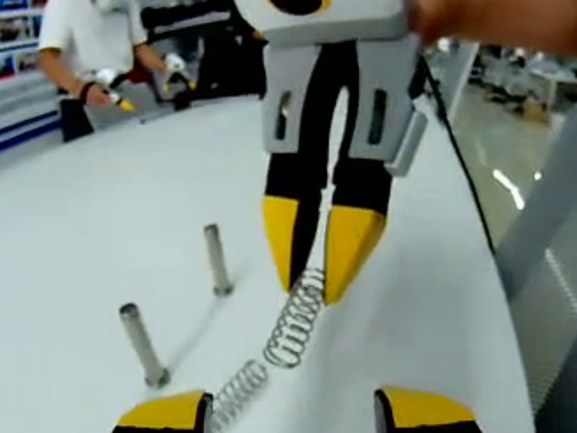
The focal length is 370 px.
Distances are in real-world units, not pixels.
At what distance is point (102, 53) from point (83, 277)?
116.7 centimetres

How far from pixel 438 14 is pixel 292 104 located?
0.109 meters

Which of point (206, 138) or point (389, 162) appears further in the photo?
point (206, 138)

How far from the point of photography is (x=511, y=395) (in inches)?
6.71

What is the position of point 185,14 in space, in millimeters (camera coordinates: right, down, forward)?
(-698, -1373, 2214)

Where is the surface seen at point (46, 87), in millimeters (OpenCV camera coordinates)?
(-1639, -882, 2043)

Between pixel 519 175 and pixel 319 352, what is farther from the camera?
pixel 519 175

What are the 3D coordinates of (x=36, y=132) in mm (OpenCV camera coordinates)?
(-1674, -558, 2029)

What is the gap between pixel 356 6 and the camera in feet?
0.436

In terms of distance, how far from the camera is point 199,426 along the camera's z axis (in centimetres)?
8.4

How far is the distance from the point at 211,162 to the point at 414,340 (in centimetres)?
50.7

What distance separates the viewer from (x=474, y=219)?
37.4 centimetres

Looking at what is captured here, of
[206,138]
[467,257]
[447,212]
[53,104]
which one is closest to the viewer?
[467,257]

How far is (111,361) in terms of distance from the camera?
0.734ft

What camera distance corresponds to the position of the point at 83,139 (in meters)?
1.095

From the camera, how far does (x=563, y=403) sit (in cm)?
16.2

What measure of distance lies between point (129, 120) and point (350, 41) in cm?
138.8

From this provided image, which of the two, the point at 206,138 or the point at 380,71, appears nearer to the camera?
the point at 380,71

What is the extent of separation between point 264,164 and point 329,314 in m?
0.386

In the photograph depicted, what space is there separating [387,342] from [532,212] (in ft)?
0.570

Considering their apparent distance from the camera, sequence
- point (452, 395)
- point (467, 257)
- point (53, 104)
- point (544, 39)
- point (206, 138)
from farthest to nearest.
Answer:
1. point (53, 104)
2. point (206, 138)
3. point (467, 257)
4. point (544, 39)
5. point (452, 395)

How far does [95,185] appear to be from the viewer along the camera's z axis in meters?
0.601

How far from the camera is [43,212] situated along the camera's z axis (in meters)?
0.508
